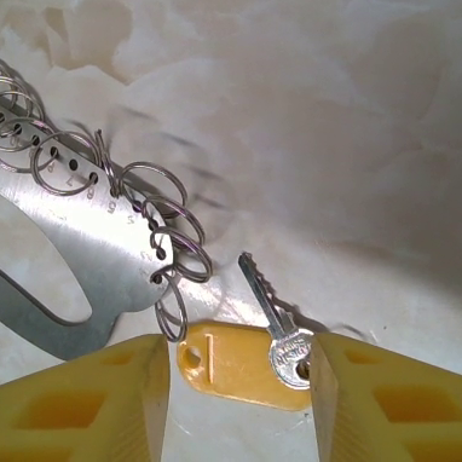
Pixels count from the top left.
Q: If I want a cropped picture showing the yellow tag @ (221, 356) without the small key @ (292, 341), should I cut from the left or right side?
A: Right.
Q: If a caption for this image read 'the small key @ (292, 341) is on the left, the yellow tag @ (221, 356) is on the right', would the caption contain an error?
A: Yes.
